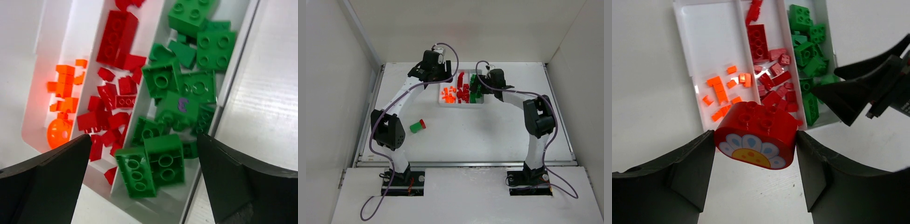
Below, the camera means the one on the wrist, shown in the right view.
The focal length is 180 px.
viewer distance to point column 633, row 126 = 0.304 meters
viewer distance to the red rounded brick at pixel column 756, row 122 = 0.129 meters
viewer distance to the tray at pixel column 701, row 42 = 0.322 meters
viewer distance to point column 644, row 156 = 0.310 meters
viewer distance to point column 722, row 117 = 0.335 meters
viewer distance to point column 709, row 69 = 0.327 meters
